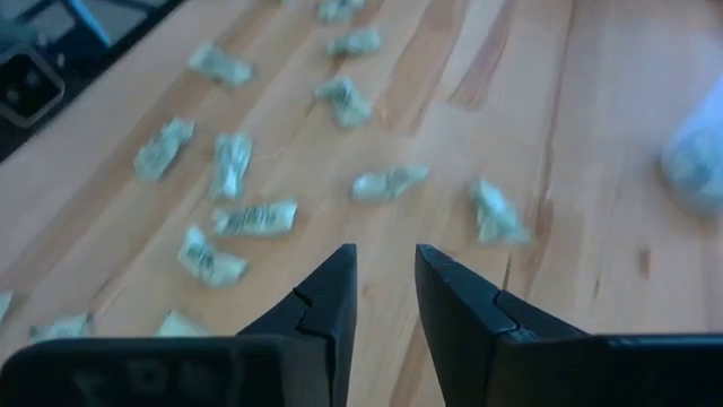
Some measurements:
Prompt: What depth does the camera see the spot at x=451, y=334 at (inches)? A rough figure will do.
Response: 3 in

Prompt: Which lies at the greater depth: the spot at x=64, y=48 or the spot at x=78, y=215?
Response: The spot at x=64, y=48

Prompt: Looking at this photo, what's the depth of the spot at x=166, y=126 (inches)? A rough figure will do.
Response: 11 in

Prompt: Given the spot at x=595, y=213 and the spot at x=231, y=109, return the one closer to the camera.
Response: The spot at x=595, y=213

Prompt: How far is the spot at x=695, y=259 from me, looking through this camera (inches)? A rough figure will do.
Response: 9 in

Prompt: What distance separates the spot at x=595, y=213 from the spot at x=231, y=109 (inches)? A rough figure will do.
Response: 11 in

